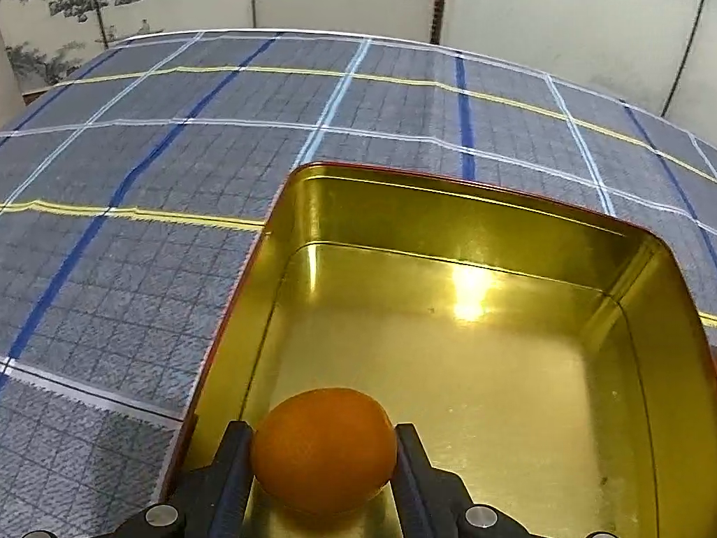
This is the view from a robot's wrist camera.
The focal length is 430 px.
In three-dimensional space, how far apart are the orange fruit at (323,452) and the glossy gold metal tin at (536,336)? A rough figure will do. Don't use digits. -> thirteen centimetres
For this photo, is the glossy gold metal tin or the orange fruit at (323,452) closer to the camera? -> the orange fruit
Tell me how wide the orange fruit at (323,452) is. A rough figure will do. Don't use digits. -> four centimetres
